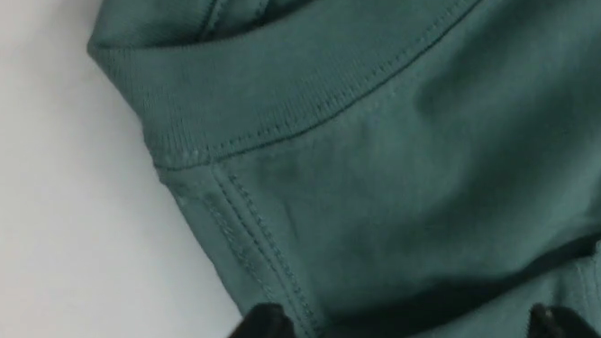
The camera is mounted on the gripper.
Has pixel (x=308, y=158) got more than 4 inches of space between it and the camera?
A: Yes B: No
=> A
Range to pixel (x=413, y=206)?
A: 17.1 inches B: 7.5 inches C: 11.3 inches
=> B
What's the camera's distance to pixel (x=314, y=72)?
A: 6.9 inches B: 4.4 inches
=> A
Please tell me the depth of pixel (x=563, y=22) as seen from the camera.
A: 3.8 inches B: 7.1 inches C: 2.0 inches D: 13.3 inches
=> B
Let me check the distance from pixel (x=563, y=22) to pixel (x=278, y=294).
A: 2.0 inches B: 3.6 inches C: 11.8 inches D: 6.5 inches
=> B
